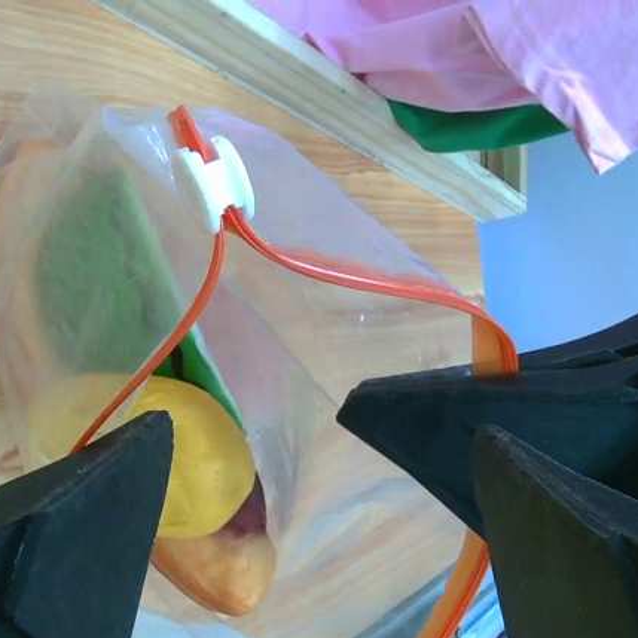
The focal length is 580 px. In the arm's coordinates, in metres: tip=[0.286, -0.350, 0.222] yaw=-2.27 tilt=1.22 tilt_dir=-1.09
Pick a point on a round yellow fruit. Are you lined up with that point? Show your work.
Round yellow fruit: at (197, 463)
Going straight down, the gripper lands at: (31, 442)
Offset right in the image ≈ 0.023 m
Offset up in the image ≈ -0.008 m
Image right, in the arm's axes = (cos(yaw), sin(yaw)) = (cos(-2.27), sin(-2.27)) = (-0.644, -0.765)
Image up, in the arm's axes = (-sin(yaw), cos(yaw)) = (0.765, -0.644)
Move = offset right · image right + offset up · image up = 0.023 · (-0.644, -0.765) + (-0.008) · (0.765, -0.644) = (-0.021, -0.012) m
Goal = tip + move = (0.286, -0.350) + (-0.021, -0.012) = (0.265, -0.362) m
Distance to move = √((-0.021)² + (-0.012)²) = 0.024 m
Lined up (within 0.02 m)? 0.024 ≥ 0.02, so no
